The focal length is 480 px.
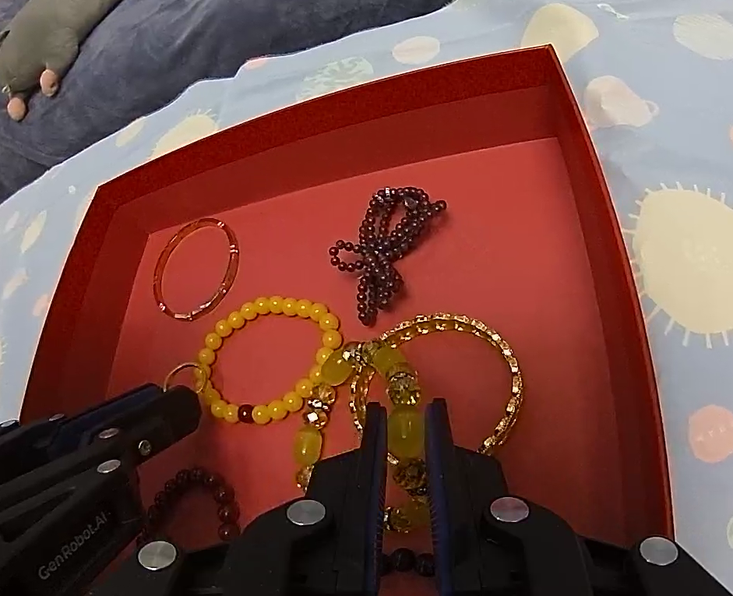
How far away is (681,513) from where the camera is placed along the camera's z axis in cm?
11.2

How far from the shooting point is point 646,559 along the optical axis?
6.1cm

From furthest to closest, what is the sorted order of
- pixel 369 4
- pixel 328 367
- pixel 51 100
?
pixel 51 100 > pixel 369 4 > pixel 328 367

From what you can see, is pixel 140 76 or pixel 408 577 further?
pixel 140 76

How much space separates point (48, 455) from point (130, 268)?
14.3cm

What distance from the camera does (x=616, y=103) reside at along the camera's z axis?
18.2 cm

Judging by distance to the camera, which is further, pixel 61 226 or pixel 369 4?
pixel 369 4

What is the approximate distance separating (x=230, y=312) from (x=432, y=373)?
102 millimetres

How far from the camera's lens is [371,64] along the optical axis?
273mm

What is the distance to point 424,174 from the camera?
0.687 feet

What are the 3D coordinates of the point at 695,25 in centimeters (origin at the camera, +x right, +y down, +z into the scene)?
(18.6, -16.0, 19.8)

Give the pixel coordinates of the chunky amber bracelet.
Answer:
[403, 439]

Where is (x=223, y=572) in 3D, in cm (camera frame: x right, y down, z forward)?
(-2.5, 4.5, 6.9)

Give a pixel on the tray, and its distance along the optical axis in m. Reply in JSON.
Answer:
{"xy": [621, 273], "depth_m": 0.111}

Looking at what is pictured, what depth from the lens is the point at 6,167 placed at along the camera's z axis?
0.90 meters

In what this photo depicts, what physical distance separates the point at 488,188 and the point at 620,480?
12.5 centimetres

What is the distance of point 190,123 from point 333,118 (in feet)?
0.57

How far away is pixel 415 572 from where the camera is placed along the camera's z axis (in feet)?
0.44

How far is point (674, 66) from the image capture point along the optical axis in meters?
0.19
